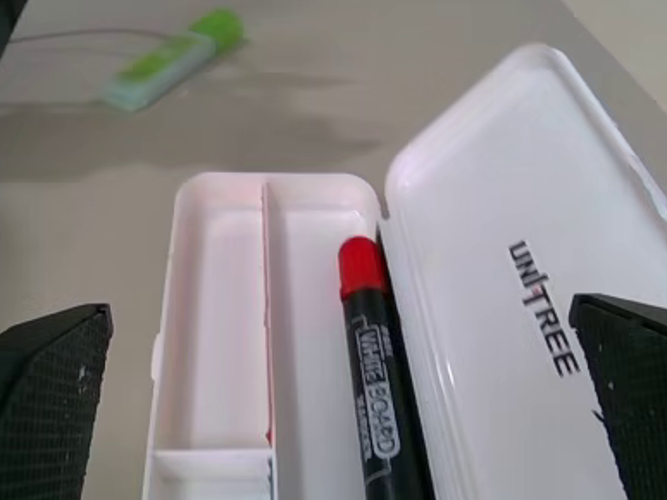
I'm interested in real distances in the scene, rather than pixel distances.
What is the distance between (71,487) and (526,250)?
0.173 m

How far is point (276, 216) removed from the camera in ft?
0.972

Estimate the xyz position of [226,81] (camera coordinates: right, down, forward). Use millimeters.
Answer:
(-61, -96, 384)

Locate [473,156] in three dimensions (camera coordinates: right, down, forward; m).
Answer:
(0.054, -0.036, 0.267)

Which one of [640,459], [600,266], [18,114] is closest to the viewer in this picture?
[640,459]

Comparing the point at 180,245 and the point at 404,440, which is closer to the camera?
the point at 404,440

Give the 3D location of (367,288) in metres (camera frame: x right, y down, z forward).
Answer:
(0.012, 0.014, 0.251)

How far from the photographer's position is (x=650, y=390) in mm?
85

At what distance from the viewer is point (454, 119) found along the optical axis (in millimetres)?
283

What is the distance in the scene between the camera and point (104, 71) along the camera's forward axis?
389 millimetres

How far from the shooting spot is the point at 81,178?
320mm

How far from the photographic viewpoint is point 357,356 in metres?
0.232

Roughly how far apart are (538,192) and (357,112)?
15.6 centimetres

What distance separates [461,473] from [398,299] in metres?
0.069

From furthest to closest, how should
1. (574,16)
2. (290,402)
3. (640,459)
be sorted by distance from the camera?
(574,16) > (290,402) > (640,459)

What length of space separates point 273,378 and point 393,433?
5.2 centimetres

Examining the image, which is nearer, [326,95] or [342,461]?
[342,461]

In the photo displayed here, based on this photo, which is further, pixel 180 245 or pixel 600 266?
pixel 180 245

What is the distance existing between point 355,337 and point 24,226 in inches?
6.39

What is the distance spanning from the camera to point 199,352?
0.253 m

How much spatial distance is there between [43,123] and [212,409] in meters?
0.202

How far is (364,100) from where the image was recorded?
1.227 feet

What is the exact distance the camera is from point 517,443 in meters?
0.191
